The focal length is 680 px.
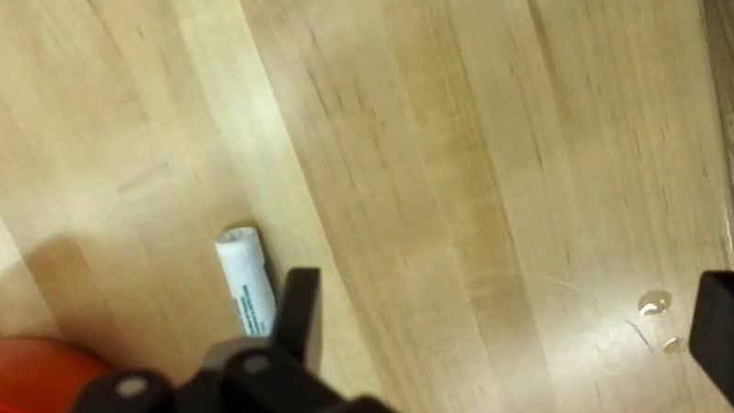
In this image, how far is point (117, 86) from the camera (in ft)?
0.935

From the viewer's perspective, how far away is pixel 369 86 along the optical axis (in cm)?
28.2

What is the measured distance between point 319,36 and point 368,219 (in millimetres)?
80

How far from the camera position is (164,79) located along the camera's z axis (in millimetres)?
283

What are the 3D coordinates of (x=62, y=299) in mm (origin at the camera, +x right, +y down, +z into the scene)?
(-139, 43, 315)

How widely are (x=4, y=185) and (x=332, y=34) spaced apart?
0.156 m

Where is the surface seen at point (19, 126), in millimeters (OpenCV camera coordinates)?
(-146, -33, 291)

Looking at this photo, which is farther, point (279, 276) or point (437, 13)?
point (279, 276)

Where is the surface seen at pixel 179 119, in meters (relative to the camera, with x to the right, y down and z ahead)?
(-0.078, -0.036, 0.288)

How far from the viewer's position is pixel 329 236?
303mm

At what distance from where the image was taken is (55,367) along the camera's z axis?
0.933ft

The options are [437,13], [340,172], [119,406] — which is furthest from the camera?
[340,172]

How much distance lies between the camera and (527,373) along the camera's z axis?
12.70 inches

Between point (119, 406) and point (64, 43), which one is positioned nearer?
point (119, 406)

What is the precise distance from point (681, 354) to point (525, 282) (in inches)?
3.41

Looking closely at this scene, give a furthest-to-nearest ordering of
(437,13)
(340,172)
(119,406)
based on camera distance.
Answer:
1. (340,172)
2. (437,13)
3. (119,406)

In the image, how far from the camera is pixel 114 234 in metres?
0.305

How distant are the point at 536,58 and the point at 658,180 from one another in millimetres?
77

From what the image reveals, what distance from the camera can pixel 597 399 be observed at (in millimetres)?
327

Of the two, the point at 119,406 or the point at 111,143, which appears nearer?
the point at 119,406

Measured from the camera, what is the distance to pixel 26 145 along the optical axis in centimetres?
29.3

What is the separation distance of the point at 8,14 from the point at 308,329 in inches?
8.77

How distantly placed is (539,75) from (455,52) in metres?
0.036
